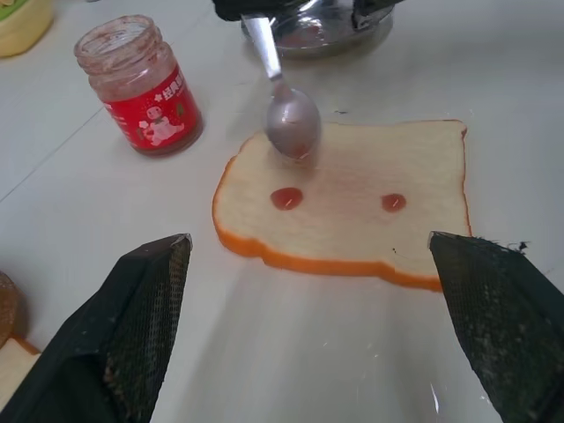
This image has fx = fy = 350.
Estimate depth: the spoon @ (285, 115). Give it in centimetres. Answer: 17.6cm
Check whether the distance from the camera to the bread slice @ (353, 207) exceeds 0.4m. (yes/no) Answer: no
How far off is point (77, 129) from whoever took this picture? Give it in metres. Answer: 0.311m
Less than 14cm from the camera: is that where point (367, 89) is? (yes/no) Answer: no
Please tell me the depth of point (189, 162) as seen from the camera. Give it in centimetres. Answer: 25.0cm
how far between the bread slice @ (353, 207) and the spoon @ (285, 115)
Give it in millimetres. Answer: 60mm
